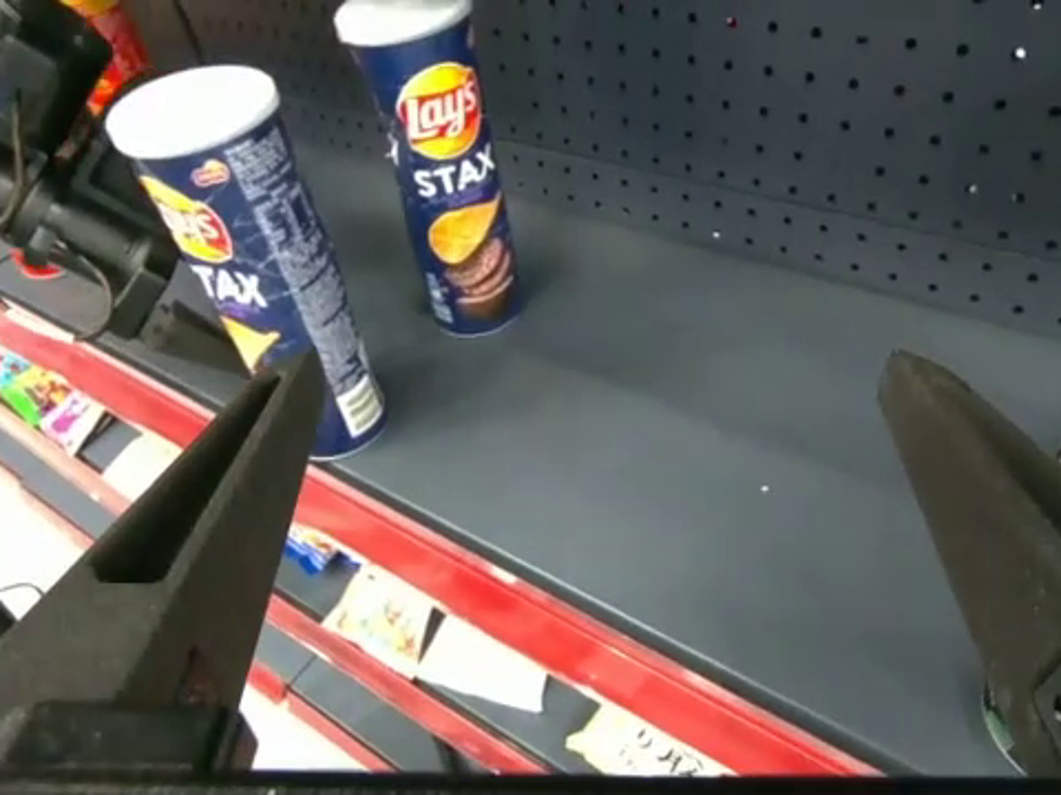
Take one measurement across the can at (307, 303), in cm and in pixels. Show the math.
Real size: about 20.9 cm
Edges: (171, 76), (382, 427)
Apparent size = sqrt((382 - 171)^2 + (427 - 76)^2) = 410 px
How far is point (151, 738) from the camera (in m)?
0.062
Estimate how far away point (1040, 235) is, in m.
0.410
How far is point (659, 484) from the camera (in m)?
0.392
